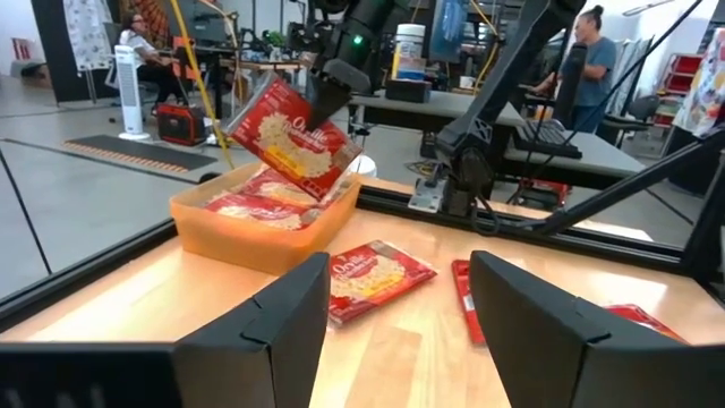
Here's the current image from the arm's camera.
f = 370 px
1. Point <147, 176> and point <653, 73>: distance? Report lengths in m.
Approximately 5.87 m
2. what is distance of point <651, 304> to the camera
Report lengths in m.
Approximately 0.47 m
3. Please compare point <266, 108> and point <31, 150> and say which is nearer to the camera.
Point <266, 108>
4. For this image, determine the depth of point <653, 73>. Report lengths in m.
Approximately 4.62 m
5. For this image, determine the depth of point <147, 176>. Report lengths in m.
Approximately 2.98 m
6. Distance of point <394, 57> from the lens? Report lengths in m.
Approximately 1.10 m
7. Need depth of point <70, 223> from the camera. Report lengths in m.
Approximately 2.17 m
